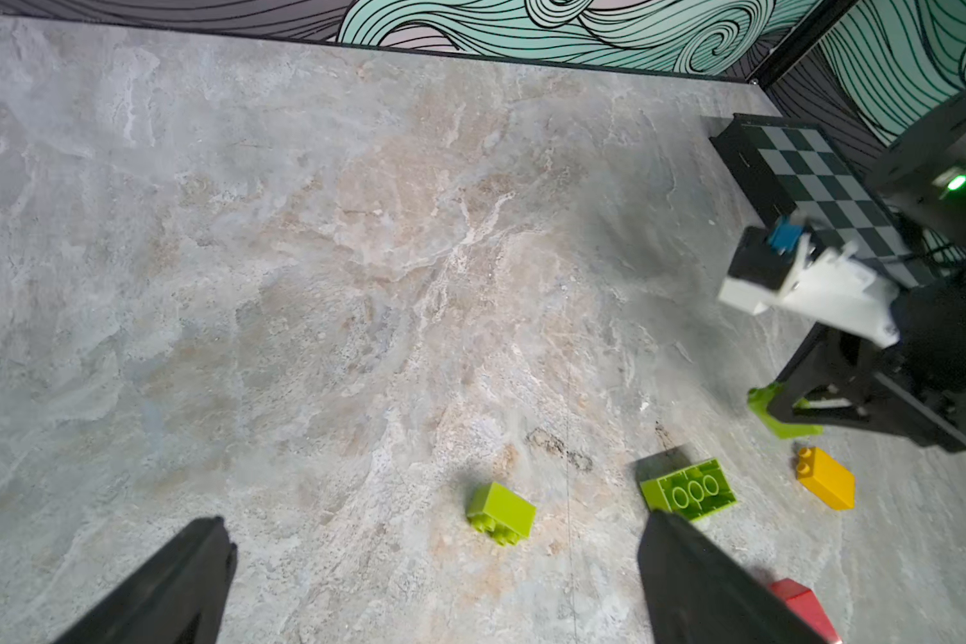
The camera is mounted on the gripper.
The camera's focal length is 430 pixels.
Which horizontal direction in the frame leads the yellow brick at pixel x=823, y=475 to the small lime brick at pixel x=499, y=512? Left.
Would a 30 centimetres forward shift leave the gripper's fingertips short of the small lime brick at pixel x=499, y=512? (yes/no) No.
